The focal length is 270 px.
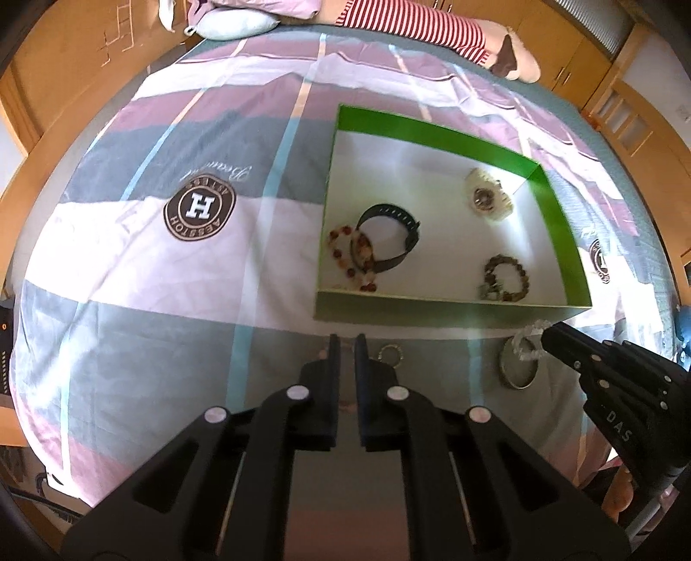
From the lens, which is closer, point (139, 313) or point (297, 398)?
point (297, 398)

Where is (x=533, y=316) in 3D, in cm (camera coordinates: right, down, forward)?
(17.0, 3.8, 19.6)

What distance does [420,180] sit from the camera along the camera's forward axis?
0.299 meters

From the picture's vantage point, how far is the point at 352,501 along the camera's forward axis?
15.7 cm

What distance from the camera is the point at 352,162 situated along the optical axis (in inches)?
11.54

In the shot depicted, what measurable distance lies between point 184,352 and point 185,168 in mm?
214

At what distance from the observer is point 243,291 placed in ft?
0.709

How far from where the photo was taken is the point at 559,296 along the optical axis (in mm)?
234

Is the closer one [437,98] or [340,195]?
[340,195]

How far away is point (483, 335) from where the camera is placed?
0.233 meters

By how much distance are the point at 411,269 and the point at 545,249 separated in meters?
0.189

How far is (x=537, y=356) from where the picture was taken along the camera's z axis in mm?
222

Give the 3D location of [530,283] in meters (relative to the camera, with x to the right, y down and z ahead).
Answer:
(0.224, 0.010, 0.266)

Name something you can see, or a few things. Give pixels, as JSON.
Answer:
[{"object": "clear bead bracelet", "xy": [529, 342]}]

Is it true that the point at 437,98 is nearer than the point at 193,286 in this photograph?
No

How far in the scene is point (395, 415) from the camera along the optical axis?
7.2 cm

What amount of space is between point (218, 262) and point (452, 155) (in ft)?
0.932

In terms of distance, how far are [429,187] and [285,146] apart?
181mm
